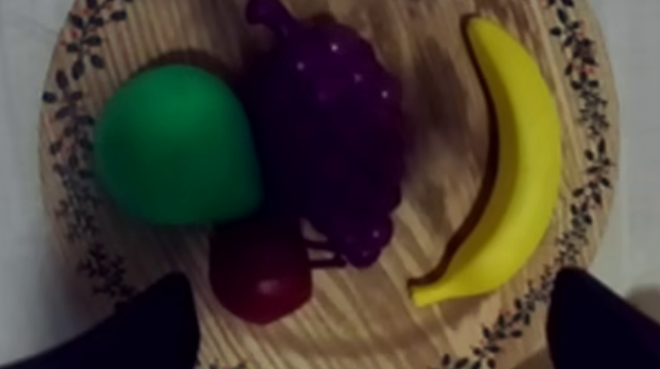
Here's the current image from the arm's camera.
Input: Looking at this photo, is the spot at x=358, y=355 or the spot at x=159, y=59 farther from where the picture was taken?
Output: The spot at x=358, y=355
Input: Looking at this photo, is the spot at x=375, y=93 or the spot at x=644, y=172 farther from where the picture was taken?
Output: The spot at x=644, y=172
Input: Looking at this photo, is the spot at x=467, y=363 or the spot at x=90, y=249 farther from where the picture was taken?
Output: The spot at x=467, y=363
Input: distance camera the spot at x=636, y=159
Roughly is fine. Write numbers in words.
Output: Three hundred eleven millimetres
